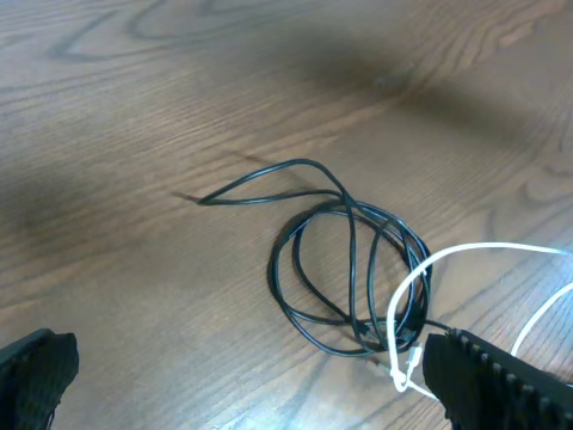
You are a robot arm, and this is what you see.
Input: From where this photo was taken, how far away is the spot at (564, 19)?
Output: I'd estimate 747 mm.
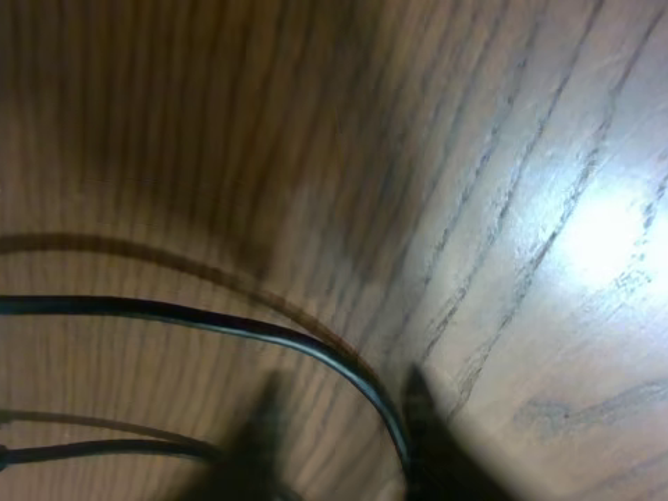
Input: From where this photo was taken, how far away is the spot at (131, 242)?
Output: I'd estimate 111 mm.
